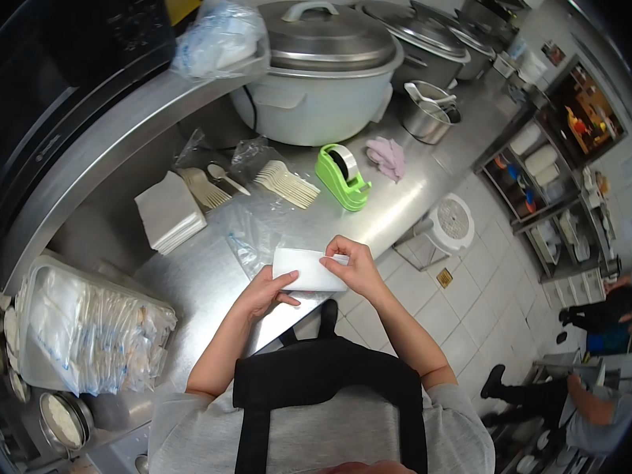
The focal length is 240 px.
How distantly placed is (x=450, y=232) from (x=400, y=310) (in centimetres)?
85.0

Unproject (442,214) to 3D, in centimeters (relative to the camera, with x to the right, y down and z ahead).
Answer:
(60.7, -11.1, 105.5)

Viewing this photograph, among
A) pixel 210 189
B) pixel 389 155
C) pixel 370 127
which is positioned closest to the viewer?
pixel 210 189

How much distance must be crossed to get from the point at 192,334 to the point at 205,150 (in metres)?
0.46

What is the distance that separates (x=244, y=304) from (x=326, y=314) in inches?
36.22

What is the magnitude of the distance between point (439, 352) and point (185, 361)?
0.52m

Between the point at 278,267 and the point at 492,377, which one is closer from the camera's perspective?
the point at 278,267

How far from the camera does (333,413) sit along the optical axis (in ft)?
0.65

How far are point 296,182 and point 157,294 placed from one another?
0.43 metres

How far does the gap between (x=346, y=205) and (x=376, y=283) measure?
0.26 metres

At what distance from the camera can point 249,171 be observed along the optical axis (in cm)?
56.5

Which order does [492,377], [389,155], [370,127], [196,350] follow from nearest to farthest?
1. [196,350]
2. [389,155]
3. [370,127]
4. [492,377]

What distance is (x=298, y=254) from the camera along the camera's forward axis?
39.7 cm

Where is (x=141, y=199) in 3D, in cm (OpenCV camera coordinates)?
(-42.0, -9.5, 47.2)

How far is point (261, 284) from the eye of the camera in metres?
0.38

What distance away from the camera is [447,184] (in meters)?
1.58

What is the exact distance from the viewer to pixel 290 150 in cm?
59.1

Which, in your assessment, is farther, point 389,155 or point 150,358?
point 389,155

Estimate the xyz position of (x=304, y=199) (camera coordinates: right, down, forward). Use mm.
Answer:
(-26, -88, 563)

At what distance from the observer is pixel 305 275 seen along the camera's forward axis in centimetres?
39.9

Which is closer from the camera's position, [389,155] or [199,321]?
[199,321]

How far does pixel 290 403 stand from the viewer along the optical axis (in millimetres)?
210

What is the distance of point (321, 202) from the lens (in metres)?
0.57
